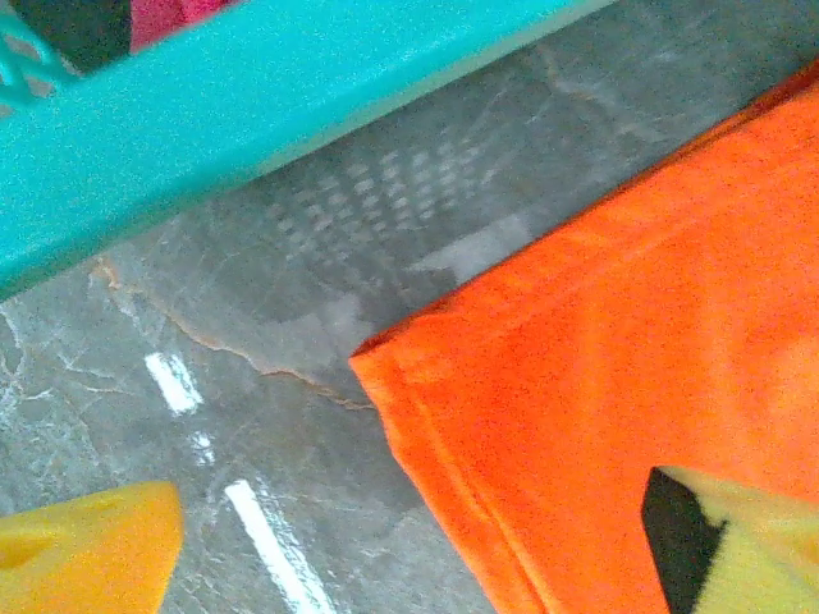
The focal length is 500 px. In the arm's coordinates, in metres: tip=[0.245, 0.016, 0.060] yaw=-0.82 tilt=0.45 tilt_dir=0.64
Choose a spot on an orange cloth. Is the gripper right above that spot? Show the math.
Orange cloth: at (646, 338)
Where the gripper would land: (402, 431)
Offset right in the image ≈ 0.071 m
Offset up in the image ≈ 0.024 m
Image right, in the arm's axes = (cos(yaw), sin(yaw)) = (cos(-0.82), sin(-0.82)) = (0.682, -0.731)
Image up, in the arm's axes = (-sin(yaw), cos(yaw)) = (0.731, 0.682)
Move = offset right × image right + offset up × image up = 0.071 × (0.682, -0.731) + 0.024 × (0.731, 0.682) = (0.066, -0.036) m
New position = tip + move = (0.245, 0.016) + (0.066, -0.036) = (0.311, -0.020) m
Distance to move = √(0.066² + (-0.036)²) = 0.075 m
Lined up (within 0.02 m)? 0.075 ≥ 0.02, so no
